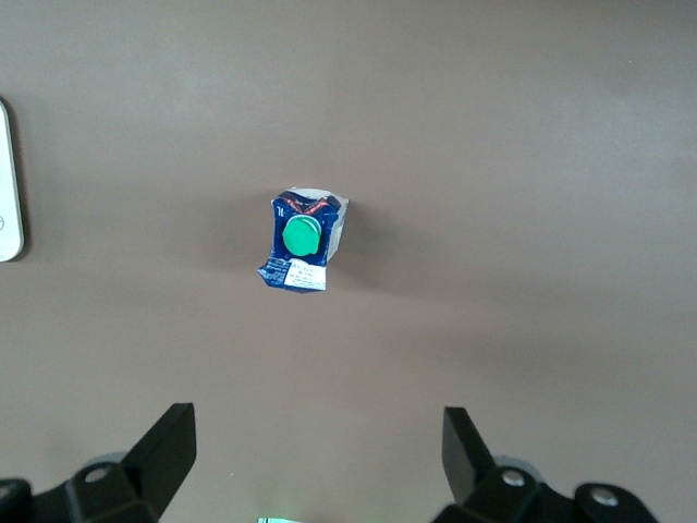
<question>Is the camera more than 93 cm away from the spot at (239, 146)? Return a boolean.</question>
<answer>False</answer>
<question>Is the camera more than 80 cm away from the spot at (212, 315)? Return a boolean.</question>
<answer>False</answer>
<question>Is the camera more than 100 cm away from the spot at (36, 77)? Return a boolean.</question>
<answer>False</answer>
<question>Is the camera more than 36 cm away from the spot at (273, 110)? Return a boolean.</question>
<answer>True</answer>
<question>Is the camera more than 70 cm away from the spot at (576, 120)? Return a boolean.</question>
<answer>False</answer>
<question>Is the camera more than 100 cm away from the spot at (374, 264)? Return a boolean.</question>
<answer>False</answer>
